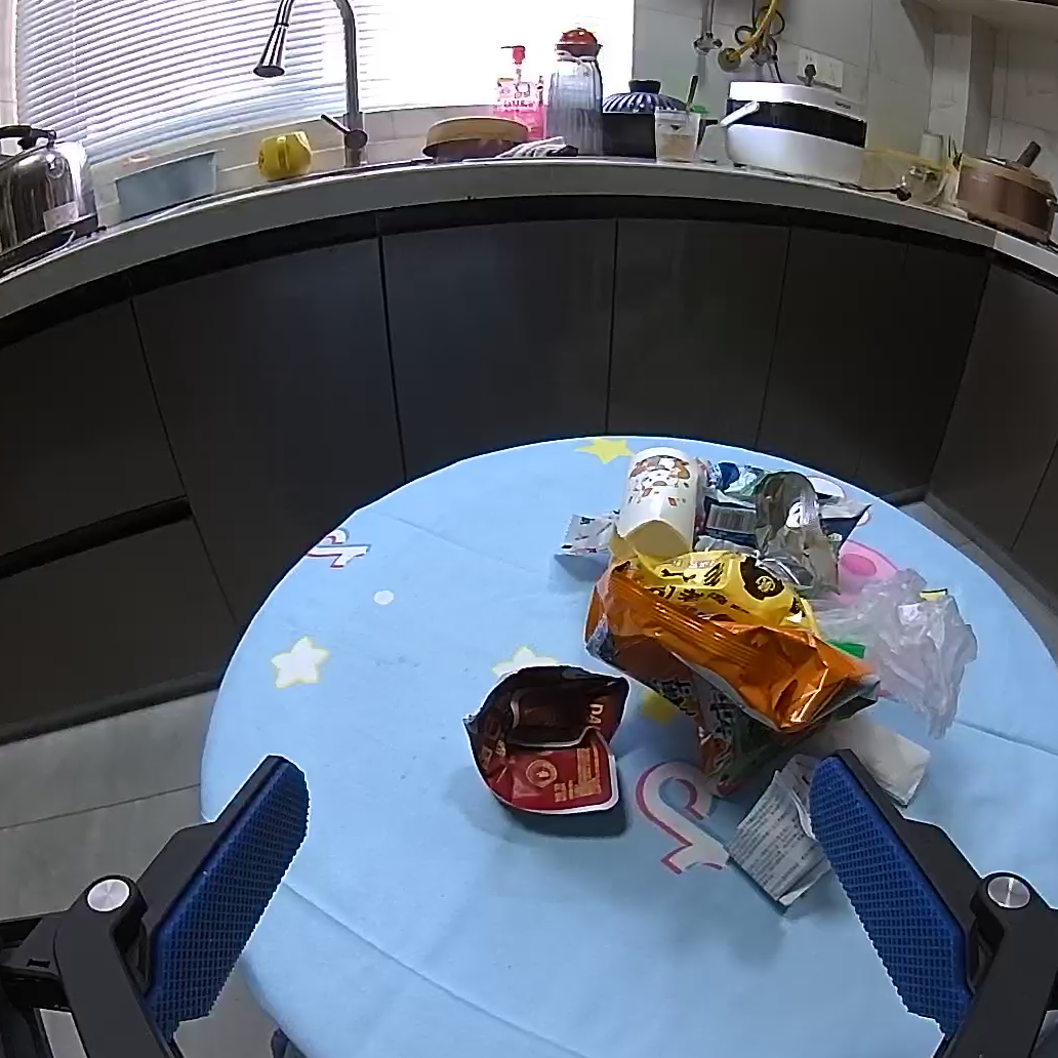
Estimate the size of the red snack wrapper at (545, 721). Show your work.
True size ≈ 6.9 cm
Edge pixels: (537, 812), (550, 667)
Size in the image = √((550 - 537)² + (812 - 667)²) = 146 px
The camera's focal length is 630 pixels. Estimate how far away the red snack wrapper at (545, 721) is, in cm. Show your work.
Distance from the camera = focal length · true size / size in the image = 630 · 6.9 / 146 = 29.8 cm
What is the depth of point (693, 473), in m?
0.368
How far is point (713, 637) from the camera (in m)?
0.223
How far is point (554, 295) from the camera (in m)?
0.846
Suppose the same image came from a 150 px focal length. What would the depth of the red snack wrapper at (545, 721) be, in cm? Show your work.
Distance from the camera = focal length · true size / size in the image = 150 · 6.9 / 146 = 7.1 cm
